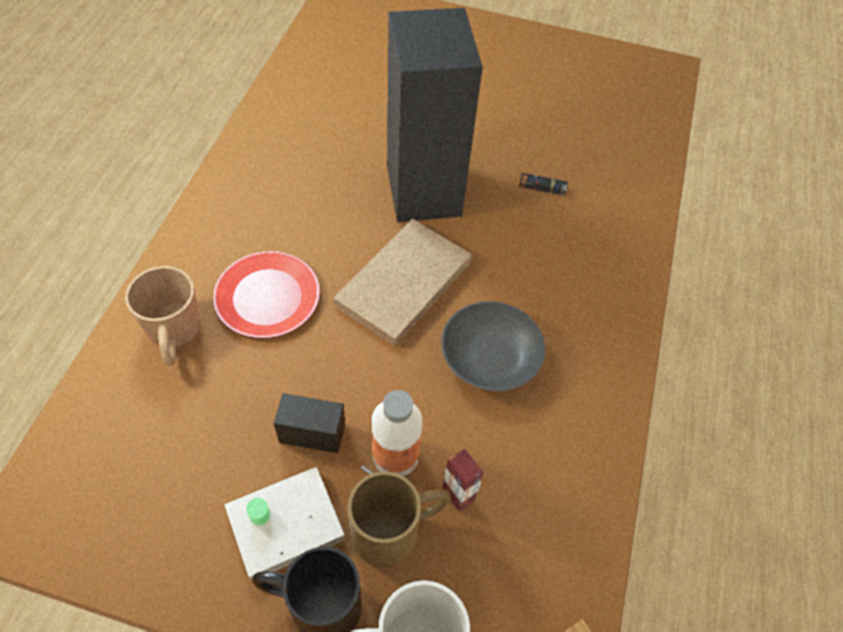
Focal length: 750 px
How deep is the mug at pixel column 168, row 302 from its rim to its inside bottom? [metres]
0.066

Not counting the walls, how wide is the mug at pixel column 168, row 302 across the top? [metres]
0.072

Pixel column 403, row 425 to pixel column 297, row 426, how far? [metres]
0.128

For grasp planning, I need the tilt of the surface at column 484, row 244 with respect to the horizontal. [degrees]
0

